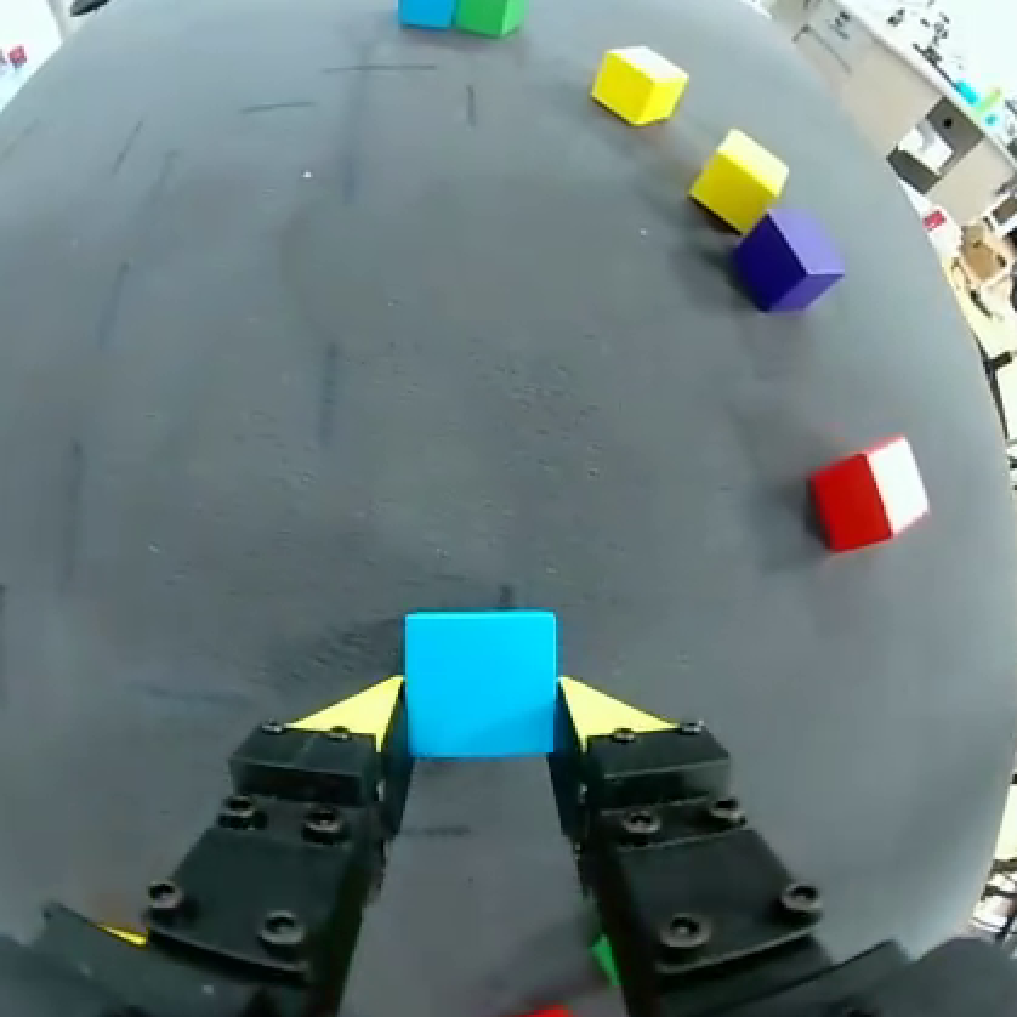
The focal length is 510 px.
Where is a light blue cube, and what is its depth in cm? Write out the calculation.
Position in the image: (481, 680)
Edges: (406, 687), (557, 682)
Apparent span = sqrt((557 - 406)^2 + (687 - 682)^2) = 151 px
Physical span ≈ 3.0 cm
Depth = focal length * physical span / apparent span = 510 * 3.0 / 151 = 10.1 cm
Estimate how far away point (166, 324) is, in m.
0.138
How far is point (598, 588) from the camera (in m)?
0.137
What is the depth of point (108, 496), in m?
0.123
